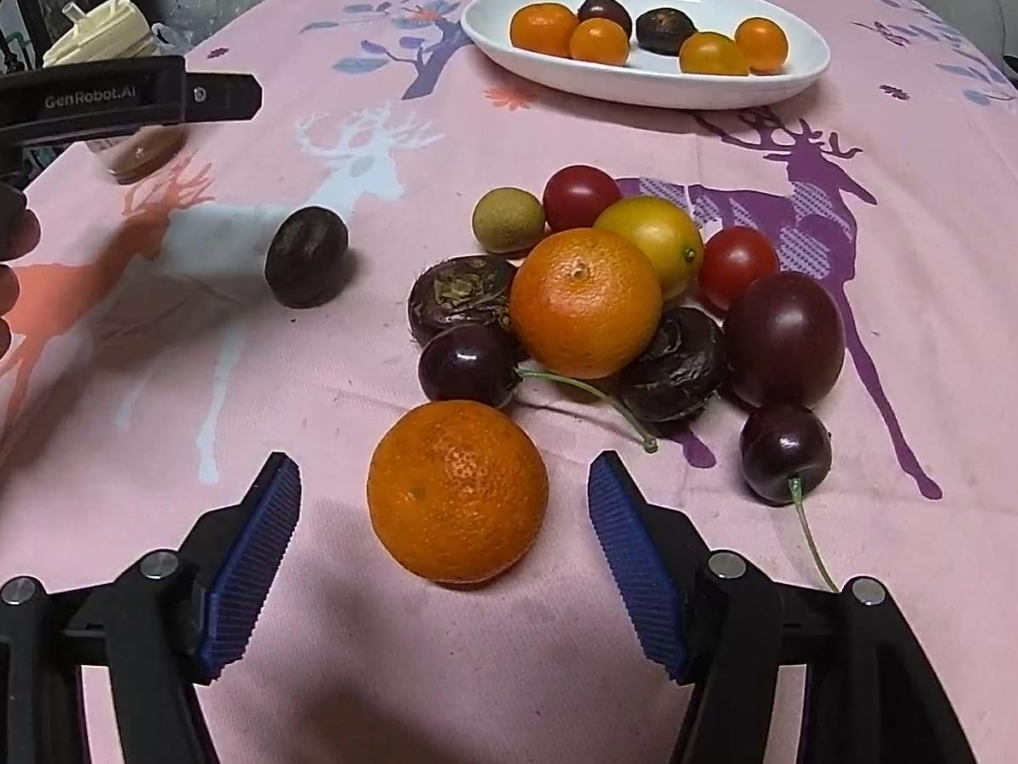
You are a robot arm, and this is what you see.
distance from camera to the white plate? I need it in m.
0.221 m
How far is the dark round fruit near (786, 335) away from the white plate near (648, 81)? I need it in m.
0.158 m
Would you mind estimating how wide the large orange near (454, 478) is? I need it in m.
0.043 m
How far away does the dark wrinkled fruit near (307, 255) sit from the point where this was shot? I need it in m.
0.189 m
